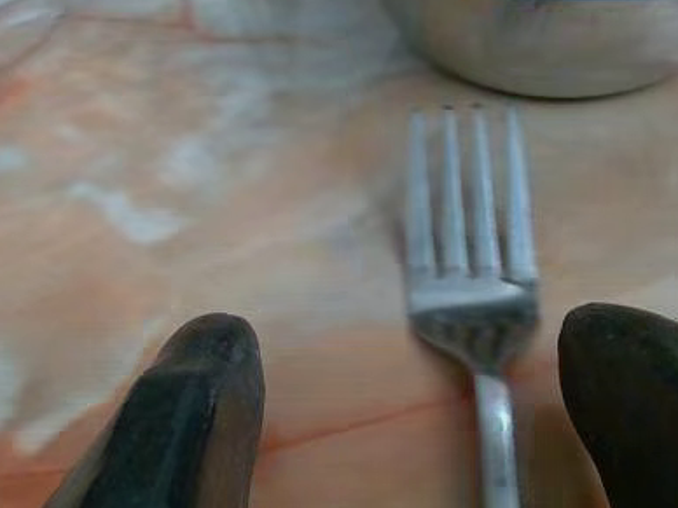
(1) Camera-to-surface at [69, 299] range?
1) 5 inches
2) 11 inches
Solution: 1)
(2) What depth does the camera see the fork near [477, 309] at (inches)?
Solution: 5 inches
(3) What is the depth value of the surface at [304, 458]?
1) 7 inches
2) 4 inches
Solution: 2)
(4) Report the depth value at the surface at [193, 198].
1) 13 inches
2) 6 inches
3) 9 inches
4) 4 inches
Solution: 2)
(5) Need depth of the surface at [418, 126] from the camera.
1) 3 inches
2) 6 inches
Solution: 2)
